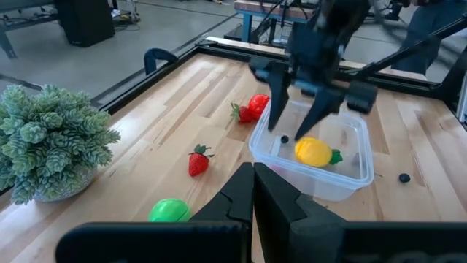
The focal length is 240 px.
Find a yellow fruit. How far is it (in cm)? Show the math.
Location: (315, 153)
Opposite edges: (296, 146), (340, 161)
Span in pixels = sqrt((340 - 296)^2 + (161 - 146)^2) = 46 px
Physical span: about 7.6 cm
Depth = focal length * physical span / span in pixels = 240 * 7.6 / 46 = 39.7 cm
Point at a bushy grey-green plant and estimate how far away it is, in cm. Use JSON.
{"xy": [55, 135], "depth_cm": 25.7}
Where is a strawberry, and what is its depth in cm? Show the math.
Location: (198, 164)
Opposite edges: (192, 175), (205, 146)
Span in pixels = sqrt((205 - 192)^2 + (175 - 146)^2) = 32 px
Physical span: about 5.3 cm
Depth = focal length * physical span / span in pixels = 240 * 5.3 / 32 = 39.8 cm
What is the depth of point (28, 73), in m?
2.422
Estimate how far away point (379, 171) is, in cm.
40.4
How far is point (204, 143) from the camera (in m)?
0.432
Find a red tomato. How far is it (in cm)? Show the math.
Location: (260, 98)
Opposite edges: (251, 115), (262, 94)
Span in pixels = sqrt((262 - 251)^2 + (115 - 94)^2) = 24 px
Physical span: about 5.1 cm
Depth = focal length * physical span / span in pixels = 240 * 5.1 / 24 = 51.0 cm
